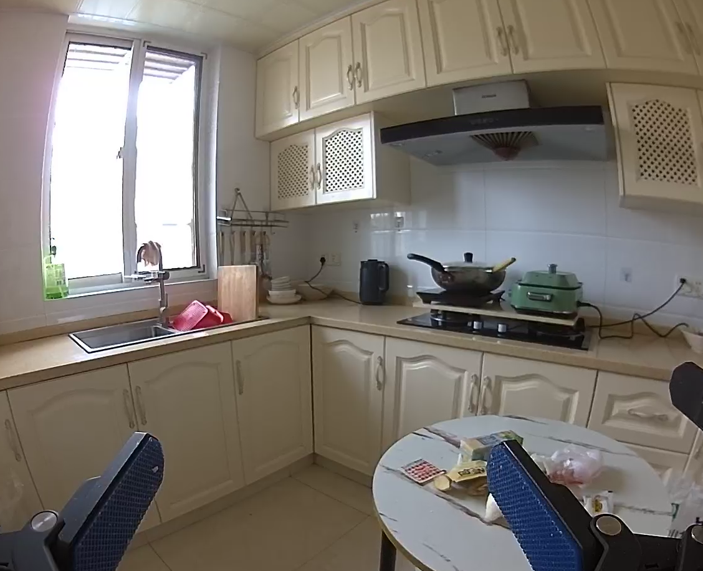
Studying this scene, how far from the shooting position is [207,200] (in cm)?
219.5

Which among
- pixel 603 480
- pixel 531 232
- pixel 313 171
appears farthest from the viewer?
pixel 313 171

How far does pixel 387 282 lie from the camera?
7.516ft

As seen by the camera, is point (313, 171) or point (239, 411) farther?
point (313, 171)

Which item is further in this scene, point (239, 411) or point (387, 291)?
point (387, 291)

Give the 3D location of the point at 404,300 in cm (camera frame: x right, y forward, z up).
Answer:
(31.1, 230.1, -8.3)

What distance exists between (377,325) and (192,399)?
83.5 centimetres

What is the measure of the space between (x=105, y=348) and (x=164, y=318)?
1.651 ft

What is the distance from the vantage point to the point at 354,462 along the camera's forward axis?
74.55 inches

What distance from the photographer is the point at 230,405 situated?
1608 millimetres

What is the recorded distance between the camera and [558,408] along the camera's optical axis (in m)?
1.219

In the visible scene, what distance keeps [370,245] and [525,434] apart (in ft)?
5.780

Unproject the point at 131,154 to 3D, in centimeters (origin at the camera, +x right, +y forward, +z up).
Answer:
(-116.7, 182.1, 74.2)

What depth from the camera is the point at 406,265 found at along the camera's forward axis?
2.284 metres

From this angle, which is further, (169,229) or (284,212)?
(284,212)

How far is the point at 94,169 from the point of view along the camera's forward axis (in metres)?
1.689

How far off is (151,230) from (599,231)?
2.310m

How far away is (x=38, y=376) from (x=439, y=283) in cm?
159.5

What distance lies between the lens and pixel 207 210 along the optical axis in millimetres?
2203

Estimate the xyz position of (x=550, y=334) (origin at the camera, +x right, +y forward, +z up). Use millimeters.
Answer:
(771, 1383, -169)

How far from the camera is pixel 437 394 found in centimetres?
154.6

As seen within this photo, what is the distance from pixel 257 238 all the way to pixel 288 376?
0.947 m

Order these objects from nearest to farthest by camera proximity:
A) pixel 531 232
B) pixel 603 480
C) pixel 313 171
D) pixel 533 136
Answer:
pixel 603 480 < pixel 533 136 < pixel 531 232 < pixel 313 171
